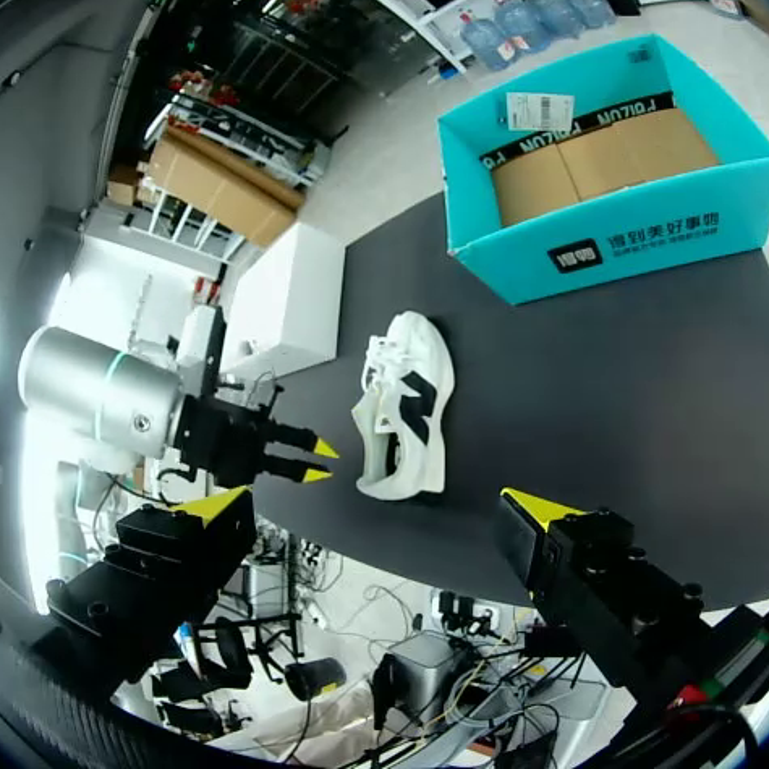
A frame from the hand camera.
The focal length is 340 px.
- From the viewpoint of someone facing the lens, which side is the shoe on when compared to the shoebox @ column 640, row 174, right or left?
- Right
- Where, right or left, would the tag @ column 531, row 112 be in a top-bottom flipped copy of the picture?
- Right
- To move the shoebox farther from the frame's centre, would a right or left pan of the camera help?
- Left
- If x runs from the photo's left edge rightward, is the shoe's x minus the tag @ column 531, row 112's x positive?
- No
